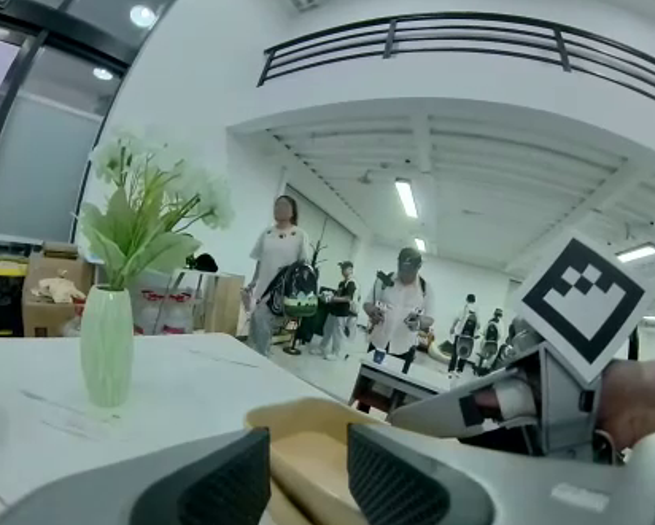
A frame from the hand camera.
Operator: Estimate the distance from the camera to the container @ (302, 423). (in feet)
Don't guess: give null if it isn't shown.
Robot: Looks like 0.7 ft.
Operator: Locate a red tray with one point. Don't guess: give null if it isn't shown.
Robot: null
